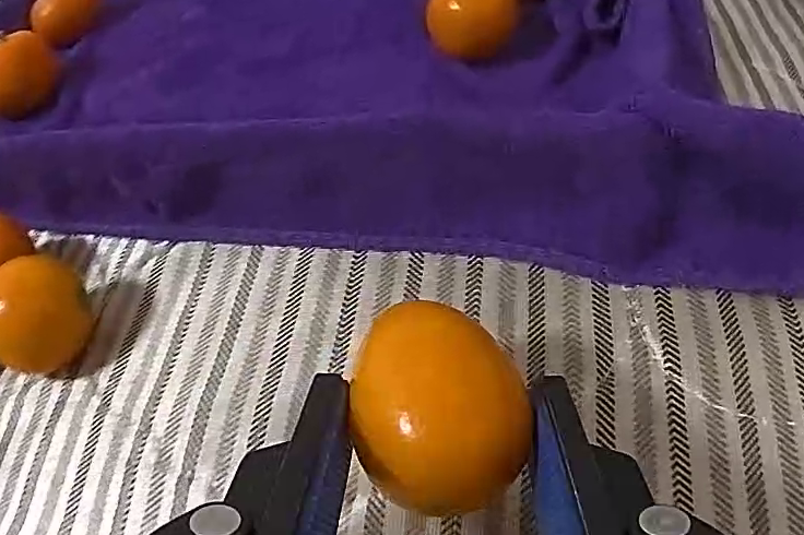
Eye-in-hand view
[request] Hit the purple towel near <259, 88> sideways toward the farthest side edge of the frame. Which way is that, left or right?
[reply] right
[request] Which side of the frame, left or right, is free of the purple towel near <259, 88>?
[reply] right
